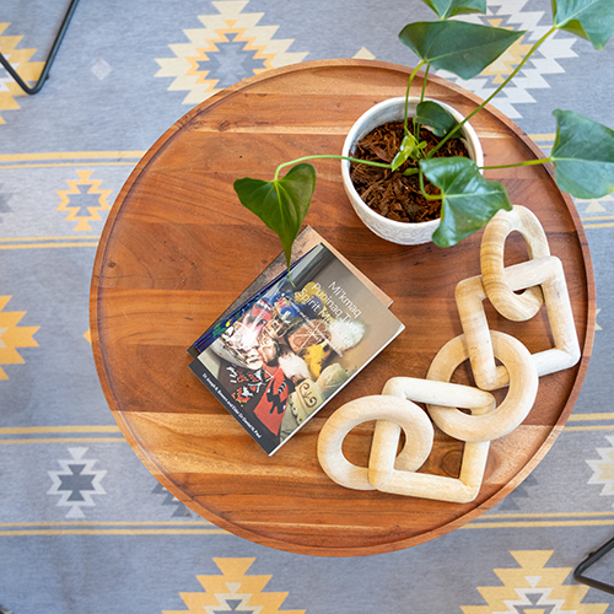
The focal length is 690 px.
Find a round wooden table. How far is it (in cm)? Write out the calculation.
Pixel: (227, 248)
Endpoints: (198, 108), (426, 539)
Apparent size = sqrt((426 - 198)**2 + (539 - 108)**2) = 488 px
Actual size ~ 62.9 cm
Distance = focal length * actual size / apparent size = 690 * 62.9 / 488 = 88.9 cm
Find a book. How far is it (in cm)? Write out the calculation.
Pixel: (294, 341)
Endpoints: (227, 410), (360, 273)
Apparent size = sqrt((360 - 227)**2 + (410 - 273)**2) = 191 px
Actual size ~ 23.9 cm
Distance = focal length * actual size / apparent size = 690 * 23.9 / 191 = 86.3 cm
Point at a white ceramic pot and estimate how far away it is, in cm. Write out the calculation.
Pixel: (356, 202)
Endpoints: (388, 240), (404, 97)
Apparent size = sqrt((404 - 388)**2 + (240 - 97)**2) = 144 px
Actual size ~ 16.4 cm
Distance = focal length * actual size / apparent size = 690 * 16.4 / 144 = 78.6 cm
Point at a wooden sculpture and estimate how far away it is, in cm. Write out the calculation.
Pixel: (466, 397)
Endpoints: (375, 488), (556, 259)
Apparent size = sqrt((556 - 375)**2 + (488 - 259)**2) = 292 px
Actual size ~ 34.8 cm
Distance = focal length * actual size / apparent size = 690 * 34.8 / 292 = 82.2 cm
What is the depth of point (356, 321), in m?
0.852
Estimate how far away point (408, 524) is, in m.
0.841
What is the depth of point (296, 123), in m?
0.913
